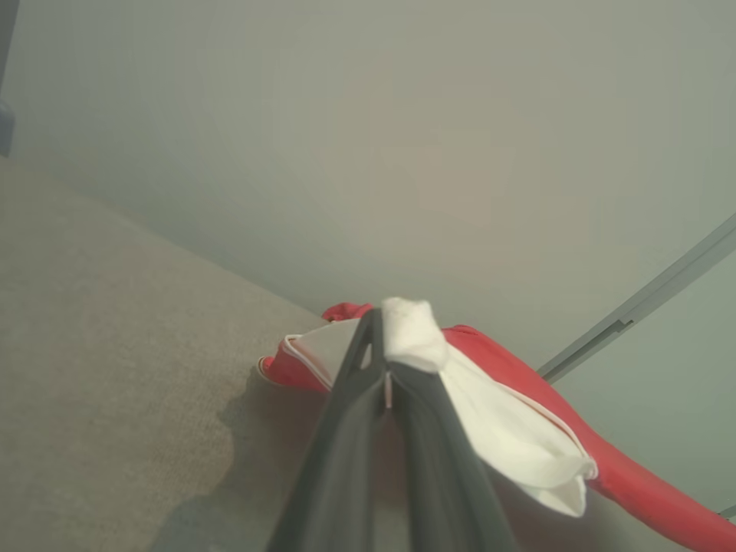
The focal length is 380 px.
How far from the camera would you say the spot at pixel column 492, row 170 is?
1) 54.3cm
2) 123.1cm
3) 36.1cm
4) 81.8cm

1

Give me the range from the camera to the spot at pixel column 165, row 214.
1) 11.6cm
2) 33.4cm
3) 19.7cm
4) 56.5cm

4

Can you tell how far the spot at pixel column 588, row 188 is from the camera?
1) 38.4cm
2) 55.9cm

2

What's the distance to the spot at pixel column 486, row 230 from the camera position?
1) 59.1cm
2) 20.1cm
3) 34.4cm

1

Range to the spot at pixel column 128, row 175?
1) 80.7cm
2) 53.4cm

2

